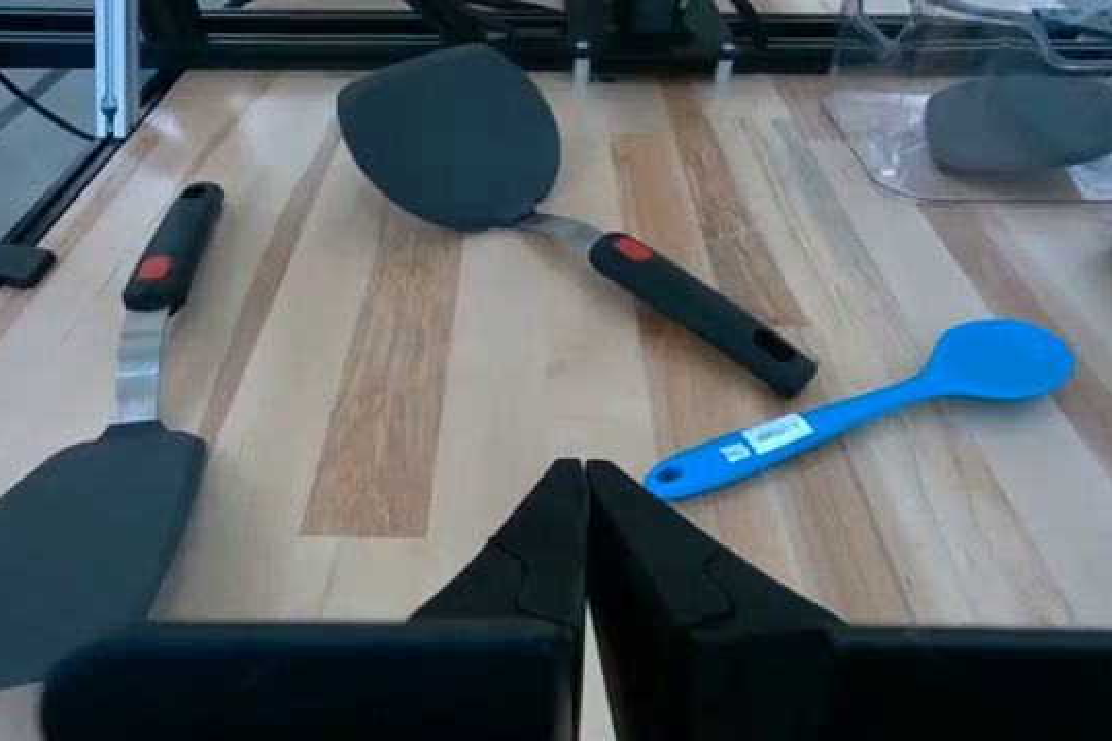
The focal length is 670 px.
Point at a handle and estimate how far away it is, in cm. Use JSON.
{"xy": [633, 266], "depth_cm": 31.4}
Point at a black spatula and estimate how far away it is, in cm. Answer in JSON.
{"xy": [48, 575], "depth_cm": 19.7}
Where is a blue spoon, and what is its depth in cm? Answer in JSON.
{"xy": [999, 361], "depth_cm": 28.4}
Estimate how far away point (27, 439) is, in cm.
26.8
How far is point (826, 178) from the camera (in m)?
0.41
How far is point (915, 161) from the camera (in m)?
0.41
